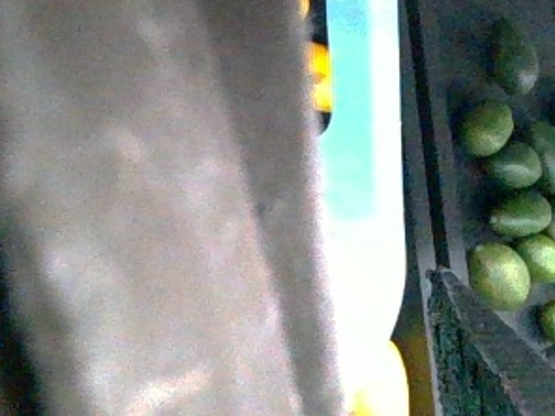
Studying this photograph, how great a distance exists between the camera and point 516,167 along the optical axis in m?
0.831

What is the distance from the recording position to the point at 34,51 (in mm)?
67

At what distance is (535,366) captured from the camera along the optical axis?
0.084 meters

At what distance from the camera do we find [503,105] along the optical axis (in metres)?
0.834

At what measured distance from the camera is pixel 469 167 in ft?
2.733

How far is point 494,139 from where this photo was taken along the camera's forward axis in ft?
2.652
